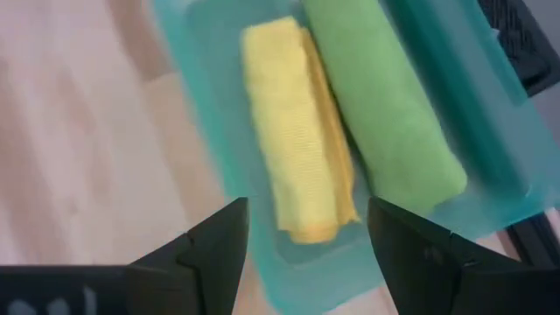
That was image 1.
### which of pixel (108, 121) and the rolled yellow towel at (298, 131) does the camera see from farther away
pixel (108, 121)

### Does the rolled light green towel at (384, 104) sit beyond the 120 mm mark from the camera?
yep

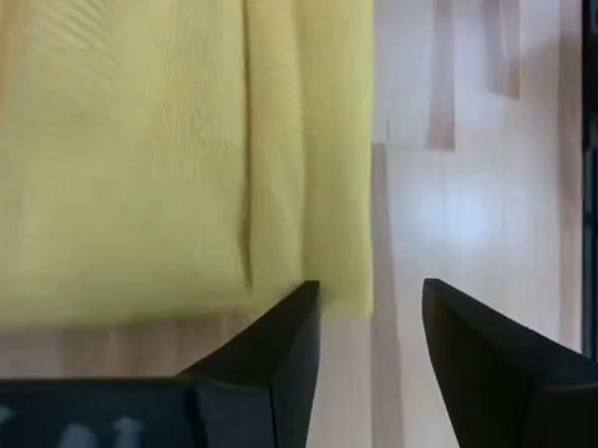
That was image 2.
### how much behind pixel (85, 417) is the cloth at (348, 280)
84 mm

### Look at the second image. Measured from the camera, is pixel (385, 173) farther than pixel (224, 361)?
yep

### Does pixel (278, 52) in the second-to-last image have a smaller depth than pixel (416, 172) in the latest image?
nope

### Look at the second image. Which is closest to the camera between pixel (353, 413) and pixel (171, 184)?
pixel (171, 184)

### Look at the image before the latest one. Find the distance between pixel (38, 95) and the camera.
228 mm

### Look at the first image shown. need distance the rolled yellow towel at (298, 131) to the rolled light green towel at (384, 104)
61 mm

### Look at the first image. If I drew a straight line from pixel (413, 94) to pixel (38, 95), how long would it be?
290 mm

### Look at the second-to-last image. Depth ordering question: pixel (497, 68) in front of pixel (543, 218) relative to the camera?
yep

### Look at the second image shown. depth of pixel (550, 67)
187 mm

